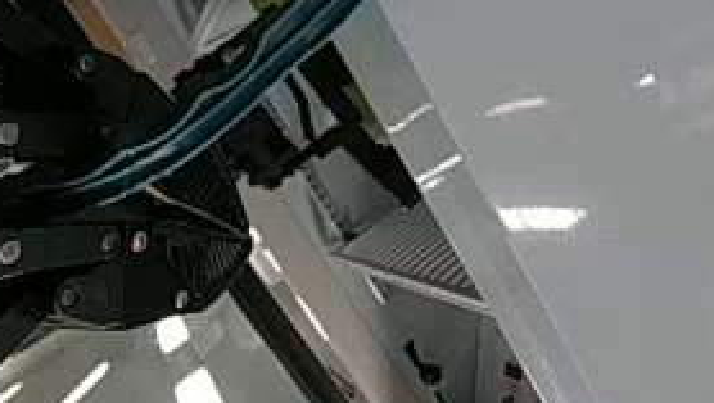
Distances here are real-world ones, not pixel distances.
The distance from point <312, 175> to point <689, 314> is 19 in.
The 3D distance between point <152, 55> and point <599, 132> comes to 21 in.
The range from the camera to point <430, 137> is 7 in.
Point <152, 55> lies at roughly 24 in from the camera.
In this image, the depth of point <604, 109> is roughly 8 in.
